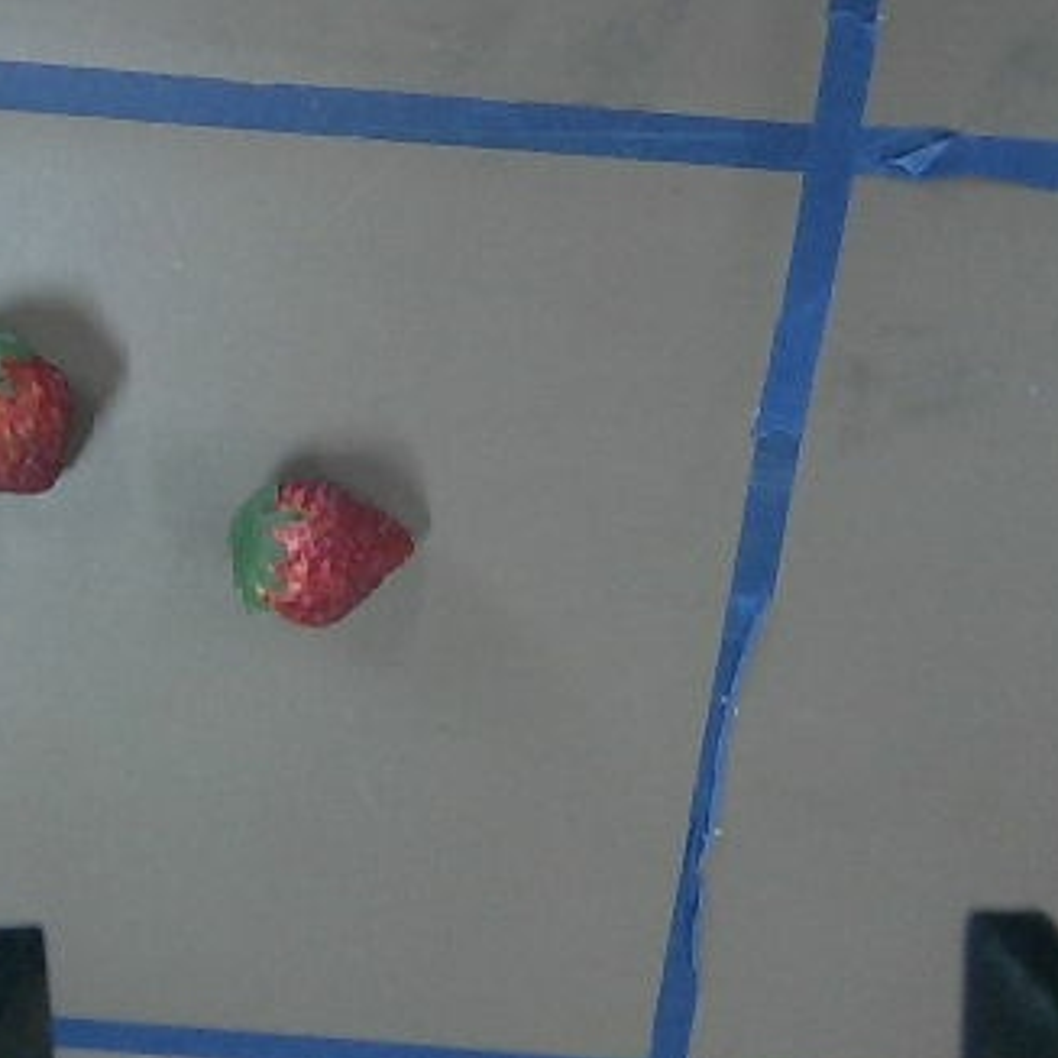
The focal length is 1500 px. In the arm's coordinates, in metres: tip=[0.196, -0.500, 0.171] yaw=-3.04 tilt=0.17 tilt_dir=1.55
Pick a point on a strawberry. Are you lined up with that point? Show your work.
Strawberry: pixel (318, 551)
Spot straight below the gripper: (461, 464)
Error right in the image: about -0.030 m
Error up in the image: about -0.011 m
Image right, in the arm's axes = (cos(yaw), sin(yaw)) = (cos(-3.04), sin(-3.04)) = (-0.995, -0.101)
Image up, in the arm's axes = (-sin(yaw), cos(yaw)) = (0.101, -0.995)
Move = error right * image right + error up * image up = -0.030 * (-0.995, -0.101) + (-0.011) * (0.101, -0.995) = (0.029, 0.014) m
Goal = tip + move = (0.196, -0.500) + (0.029, 0.014) = (0.225, -0.486) m
Length of the move = sqrt(0.029^2 + 0.014^2) = 0.032 m
Lined up (within 0.02 m)? 0.032 >= 0.02, so no
